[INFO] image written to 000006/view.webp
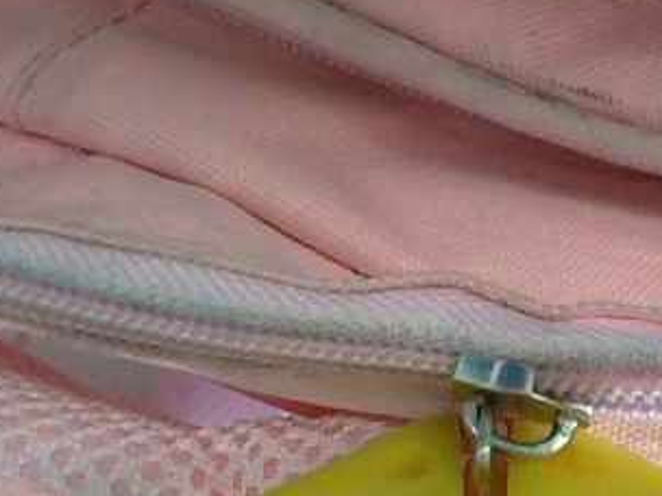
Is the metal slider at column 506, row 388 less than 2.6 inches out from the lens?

No.

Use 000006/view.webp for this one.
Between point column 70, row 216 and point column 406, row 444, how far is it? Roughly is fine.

2 inches.

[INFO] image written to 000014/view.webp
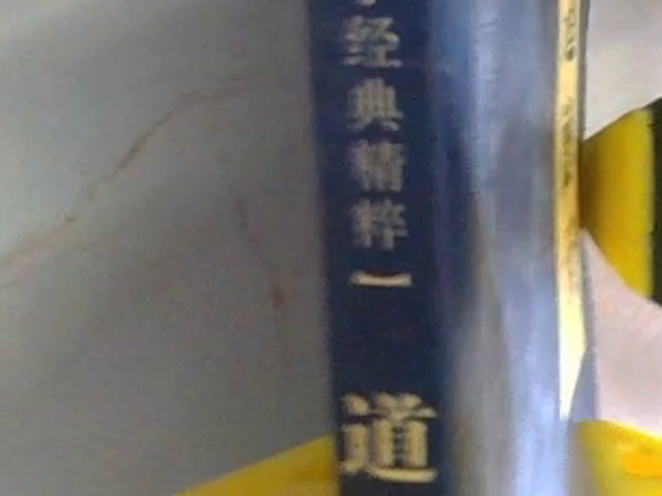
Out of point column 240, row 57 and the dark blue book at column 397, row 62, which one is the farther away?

Point column 240, row 57.

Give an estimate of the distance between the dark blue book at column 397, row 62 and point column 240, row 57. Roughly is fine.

3 inches.

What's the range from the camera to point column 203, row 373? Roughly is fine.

5 inches.

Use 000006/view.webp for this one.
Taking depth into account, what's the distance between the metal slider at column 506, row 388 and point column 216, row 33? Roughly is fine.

2 inches.

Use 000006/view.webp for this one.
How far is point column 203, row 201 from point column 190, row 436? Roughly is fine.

1 inch.

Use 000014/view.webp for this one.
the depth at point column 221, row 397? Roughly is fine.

5 inches.

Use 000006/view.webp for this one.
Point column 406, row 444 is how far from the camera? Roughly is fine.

3 inches.

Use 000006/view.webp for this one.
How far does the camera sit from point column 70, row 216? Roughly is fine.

4 inches.

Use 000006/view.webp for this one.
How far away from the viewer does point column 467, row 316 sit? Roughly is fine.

4 inches.

